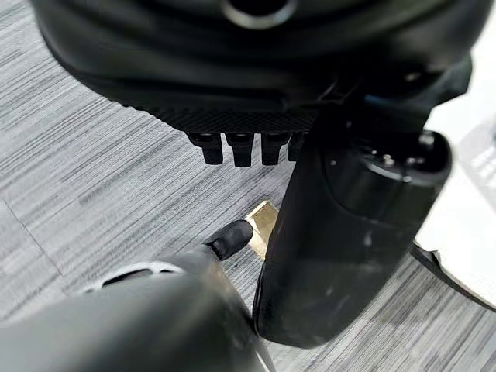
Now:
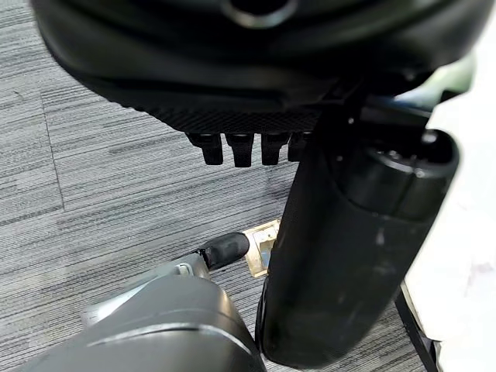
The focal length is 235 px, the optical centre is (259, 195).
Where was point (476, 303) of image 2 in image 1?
[450, 208]
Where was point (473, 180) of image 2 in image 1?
hidden
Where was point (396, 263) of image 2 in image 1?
on the gripper
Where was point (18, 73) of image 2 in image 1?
out of view
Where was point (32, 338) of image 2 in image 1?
out of view
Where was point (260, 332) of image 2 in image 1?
on the gripper
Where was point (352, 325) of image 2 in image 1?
on the gripper
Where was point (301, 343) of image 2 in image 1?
on the gripper
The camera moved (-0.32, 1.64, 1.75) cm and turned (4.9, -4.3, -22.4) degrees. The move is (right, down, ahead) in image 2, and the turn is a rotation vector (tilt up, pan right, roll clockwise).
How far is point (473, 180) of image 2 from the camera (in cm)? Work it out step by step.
Match in image 1: hidden, so can't triangulate
Depth by eye: about 26.3 cm
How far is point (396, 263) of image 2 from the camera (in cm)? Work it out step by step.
Match in image 1: it moves with the camera, so can't triangulate
Depth by eye: about 5.2 cm
